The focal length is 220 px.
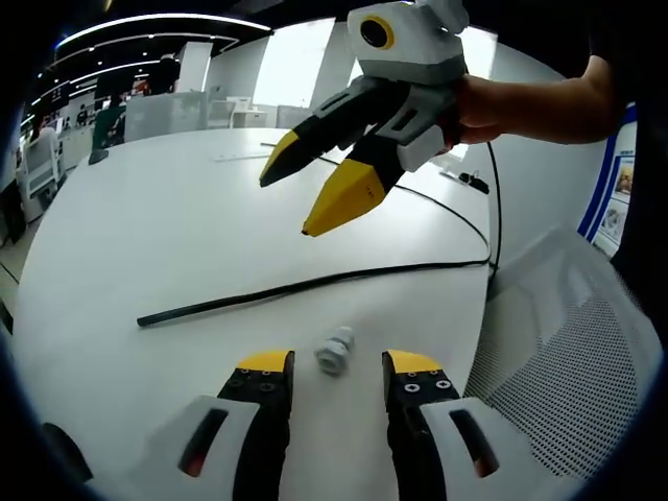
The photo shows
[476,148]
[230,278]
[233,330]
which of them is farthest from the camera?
[476,148]

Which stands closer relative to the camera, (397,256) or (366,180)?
(366,180)

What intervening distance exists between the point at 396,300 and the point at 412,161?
0.478ft

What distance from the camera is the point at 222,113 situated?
2.638 metres

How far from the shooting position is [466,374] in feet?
0.509

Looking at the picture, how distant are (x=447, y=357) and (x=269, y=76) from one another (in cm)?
525.3

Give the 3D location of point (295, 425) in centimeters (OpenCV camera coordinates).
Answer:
(-2.5, 10.3, 10.2)

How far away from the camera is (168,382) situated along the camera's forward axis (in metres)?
0.093

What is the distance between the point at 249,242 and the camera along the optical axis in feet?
0.762

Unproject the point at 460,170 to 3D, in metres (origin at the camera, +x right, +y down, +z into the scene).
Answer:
(1.428, -0.964, 2.157)

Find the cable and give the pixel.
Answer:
(314, 283)

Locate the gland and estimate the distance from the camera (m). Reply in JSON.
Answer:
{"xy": [334, 350], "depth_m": 0.131}

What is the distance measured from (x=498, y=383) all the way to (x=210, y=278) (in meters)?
0.293

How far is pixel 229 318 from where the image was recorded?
151mm

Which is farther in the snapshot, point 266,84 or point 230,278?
point 266,84

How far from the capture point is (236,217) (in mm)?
265

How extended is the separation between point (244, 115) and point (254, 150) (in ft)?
10.787

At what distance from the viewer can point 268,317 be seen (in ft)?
0.536

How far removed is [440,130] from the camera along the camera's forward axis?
0.359 ft
